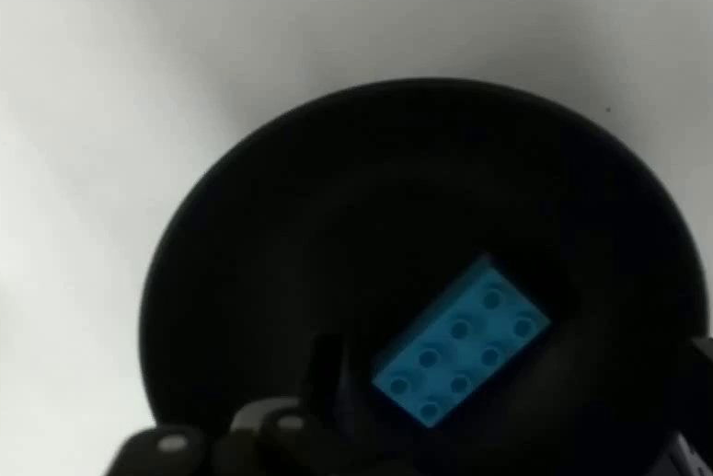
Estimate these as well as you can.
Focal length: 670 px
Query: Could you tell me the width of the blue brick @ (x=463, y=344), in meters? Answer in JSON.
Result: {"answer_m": 0.033}
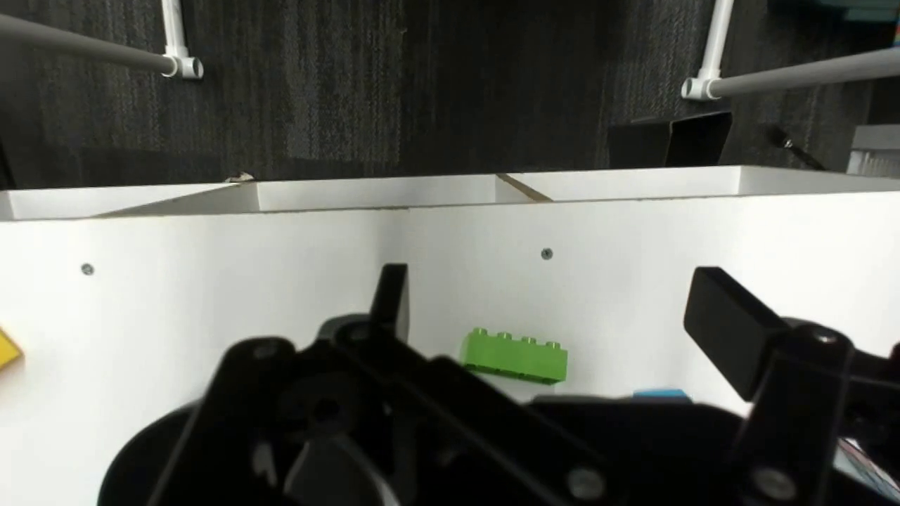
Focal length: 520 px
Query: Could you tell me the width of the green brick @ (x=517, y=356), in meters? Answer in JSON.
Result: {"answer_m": 0.026}
